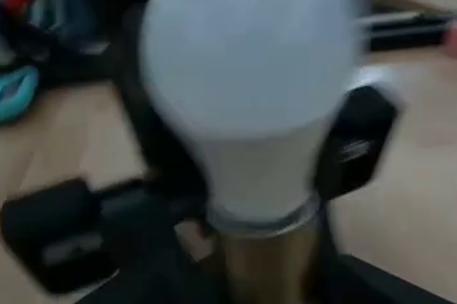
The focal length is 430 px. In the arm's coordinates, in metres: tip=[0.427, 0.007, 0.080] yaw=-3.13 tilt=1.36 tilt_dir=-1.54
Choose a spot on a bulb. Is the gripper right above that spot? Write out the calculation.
Bulb: at (250, 85)
Where the gripper would land: below the image
Error right in the image ≈ 0.003 m
Error up in the image ≈ 0.021 m
Image right, in the arm's axes = (cos(yaw), sin(yaw)) = (cos(-3.13), sin(-3.13)) = (-1.000, -0.012)
Image up, in the arm's axes = (-sin(yaw), cos(yaw)) = (0.012, -1.000)
Move = error right * image right + error up * image up = 0.003 * (-1.000, -0.012) + 0.021 * (0.012, -1.000) = (-0.003, -0.021) m
New position = tip + move = (0.427, 0.007) + (-0.003, -0.021) = (0.424, -0.014) m
Length of the move = sqrt((-0.003)^2 + (-0.021)^2) = 0.021 m
Lined up (within 0.02 m)? 0.021 >= 0.02, so no
